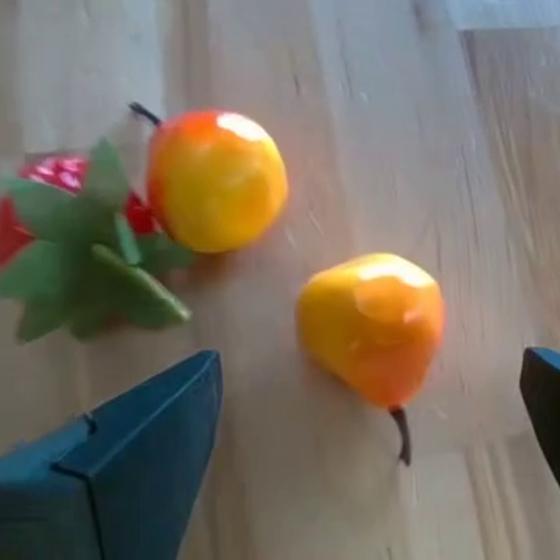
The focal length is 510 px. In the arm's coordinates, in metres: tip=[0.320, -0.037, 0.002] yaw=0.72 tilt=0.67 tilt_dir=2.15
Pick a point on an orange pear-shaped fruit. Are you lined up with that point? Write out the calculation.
Orange pear-shaped fruit: at (369, 325)
Spot straight below the gripper: (383, 367)
Error right in the image ≈ -0.005 m
Error up in the image ≈ 0.007 m
Image right, in the arm's axes = (cos(yaw), sin(yaw)) = (cos(0.72), sin(0.72)) = (0.752, 0.659)
Image up, in the arm's axes = (-sin(yaw), cos(yaw)) = (-0.659, 0.752)
Move = error right × image right + error up × image up = -0.005 × (0.752, 0.659) + 0.007 × (-0.659, 0.752) = (-0.008, 0.002) m
New position = tip + move = (0.320, -0.037) + (-0.008, 0.002) = (0.312, -0.035) m
Distance to move = √((-0.008)² + 0.002²) = 0.008 m
Lined up (within 0.02 m)? 0.008 < 0.02, so yes
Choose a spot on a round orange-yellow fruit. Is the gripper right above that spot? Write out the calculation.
Round orange-yellow fruit: at (215, 178)
Spot straight below the gripper: (383, 367)
Error right in the image ≈ -0.036 m
Error up in the image ≈ 0.036 m
Image right, in the arm's axes = (cos(yaw), sin(yaw)) = (cos(0.72), sin(0.72)) = (0.752, 0.659)
Image up, in the arm's axes = (-sin(yaw), cos(yaw)) = (-0.659, 0.752)
Move = error right × image right + error up × image up = -0.036 × (0.752, 0.659) + 0.036 × (-0.659, 0.752) = (-0.051, 0.003) m
New position = tip + move = (0.320, -0.037) + (-0.051, 0.003) = (0.269, -0.034) m
Distance to move = √((-0.051)² + 0.003²) = 0.051 m
Lined up (within 0.02 m)? 0.051 ≥ 0.02, so no
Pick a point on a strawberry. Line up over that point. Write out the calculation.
Strawberry: at (59, 241)
Spot straight below the gripper: (383, 367)
Error right in the image ≈ -0.065 m
Error up in the image ≈ 0.021 m
Image right, in the arm's axes = (cos(yaw), sin(yaw)) = (cos(0.72), sin(0.72)) = (0.752, 0.659)
Image up, in the arm's axes = (-sin(yaw), cos(yaw)) = (-0.659, 0.752)
Move = error right × image right + error up × image up = -0.065 × (0.752, 0.659) + 0.021 × (-0.659, 0.752) = (-0.063, -0.027) m
New position = tip + move = (0.320, -0.037) + (-0.063, -0.027) = (0.257, -0.064) m
Distance to move = √((-0.063)² + (-0.027)²) = 0.069 m
Already lined up (within 0.02 m)? 0.069 ≥ 0.02, so no
